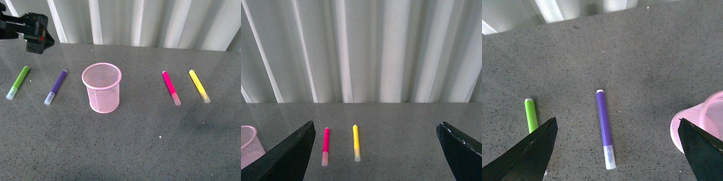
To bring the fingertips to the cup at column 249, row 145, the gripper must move 26 centimeters to the left, 20 centimeters down and 16 centimeters forward.
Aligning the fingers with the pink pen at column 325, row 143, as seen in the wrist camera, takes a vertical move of 28 centimeters down.
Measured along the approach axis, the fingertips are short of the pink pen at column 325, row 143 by 23 centimeters.
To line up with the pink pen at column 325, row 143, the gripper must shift left.
